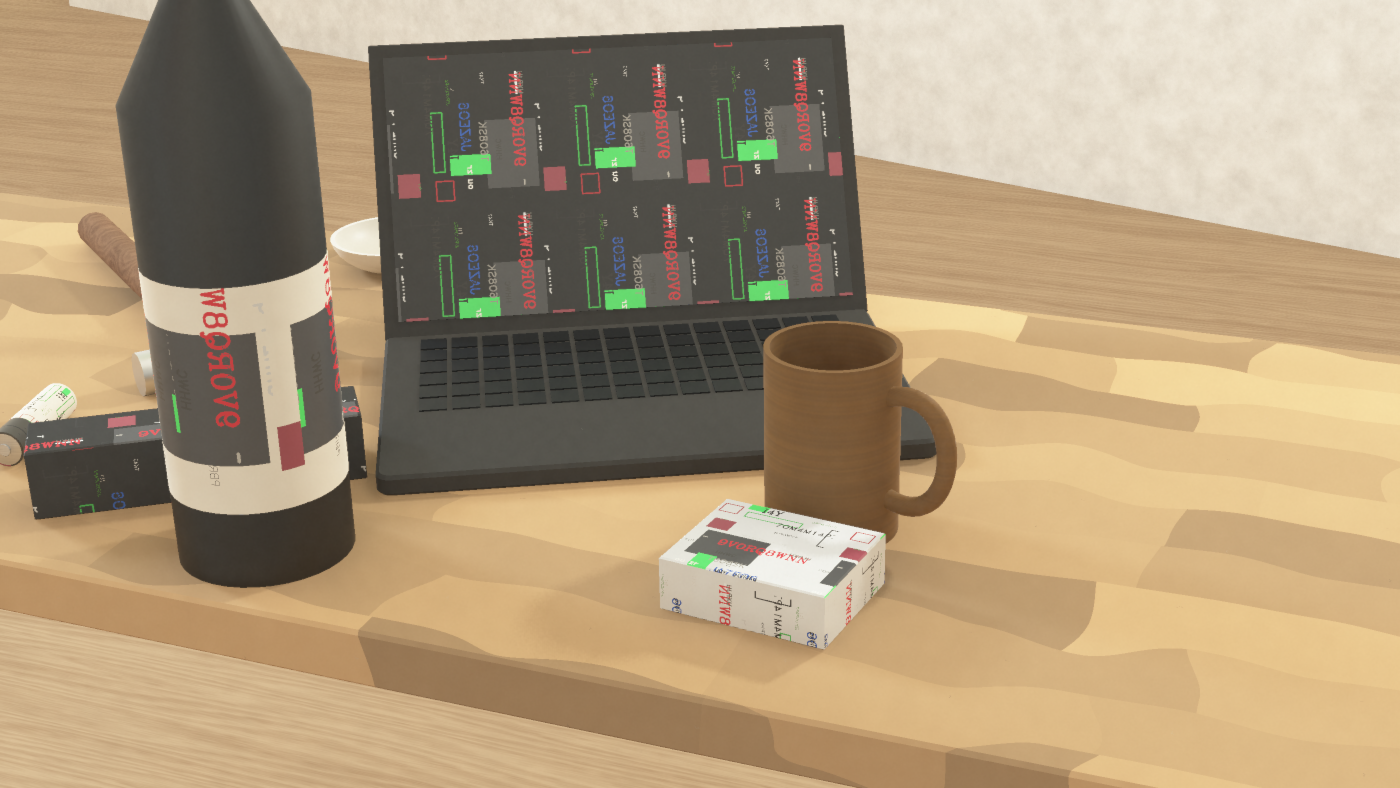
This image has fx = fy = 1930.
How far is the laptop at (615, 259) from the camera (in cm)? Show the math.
Physical size ≈ 30.8 cm
Opposite edges: (381, 270), (862, 248)
Size in pixels = √((862 - 381)² + (270 - 248)²) = 482 px
Depth = focal length · physical size / size in pixels = 1930 · 30.8 / 482 = 123.3 cm
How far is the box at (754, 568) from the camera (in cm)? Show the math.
Physical size ≈ 9.8 cm
Opposite edges: (668, 550), (872, 595)
Size in pixels = √((872 - 668)² + (595 - 550)²) = 209 px
Depth = focal length · physical size / size in pixels = 1930 · 9.8 / 209 = 90.5 cm
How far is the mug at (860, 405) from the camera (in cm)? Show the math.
Physical size ≈ 10.5 cm
Opposite edges: (860, 323), (860, 527)
Size in pixels = 527 - 323 = 204 px
Depth = focal length · physical size / size in pixels = 1930 · 10.5 / 204 = 99.3 cm
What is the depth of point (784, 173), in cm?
124.4
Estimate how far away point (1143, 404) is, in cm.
112.3
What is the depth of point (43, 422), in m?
1.03
